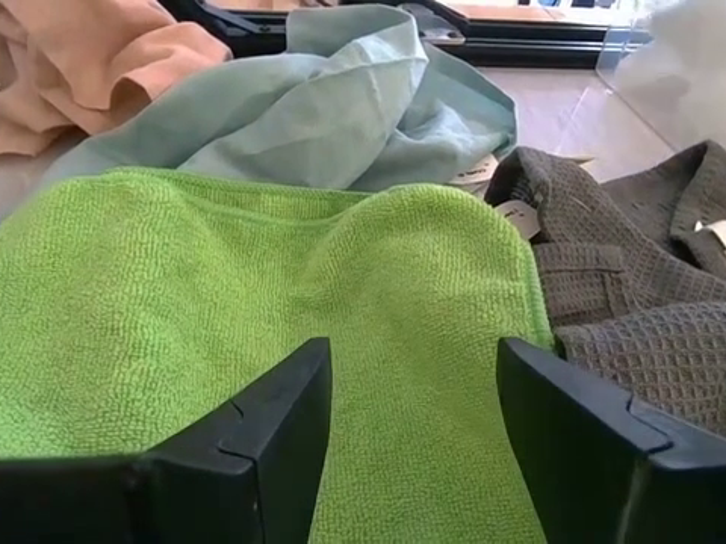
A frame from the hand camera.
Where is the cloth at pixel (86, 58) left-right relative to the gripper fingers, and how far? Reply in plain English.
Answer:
The side offset from the fingertips to the cloth at pixel (86, 58) works out to 17.6 centimeters to the left.
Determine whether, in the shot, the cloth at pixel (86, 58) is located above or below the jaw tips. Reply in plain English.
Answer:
The cloth at pixel (86, 58) appears above the jaw tips in the shot.
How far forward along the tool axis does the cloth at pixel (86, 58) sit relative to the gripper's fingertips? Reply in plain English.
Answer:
Counting only the direction the gripper points, the cloth at pixel (86, 58) is ahead of the jaw tips by 20.9 centimeters.
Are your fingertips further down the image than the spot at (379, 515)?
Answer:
No.
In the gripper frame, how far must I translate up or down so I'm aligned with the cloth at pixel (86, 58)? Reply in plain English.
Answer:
The gripper-frame vertical offset from the gripper line to the cloth at pixel (86, 58) comes out to 7.4 centimeters up.
